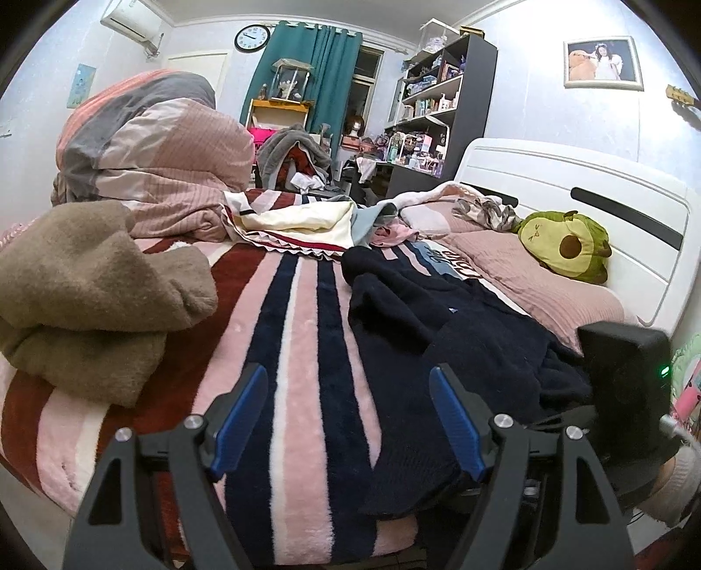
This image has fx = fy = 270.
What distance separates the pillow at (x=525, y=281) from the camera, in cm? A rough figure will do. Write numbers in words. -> fifty-seven centimetres
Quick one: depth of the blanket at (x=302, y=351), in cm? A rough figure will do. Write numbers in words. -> twenty-seven centimetres
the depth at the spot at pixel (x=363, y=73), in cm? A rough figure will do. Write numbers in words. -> two hundred forty-four centimetres
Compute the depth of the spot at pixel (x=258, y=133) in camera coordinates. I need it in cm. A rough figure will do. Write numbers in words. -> two hundred twenty-seven centimetres
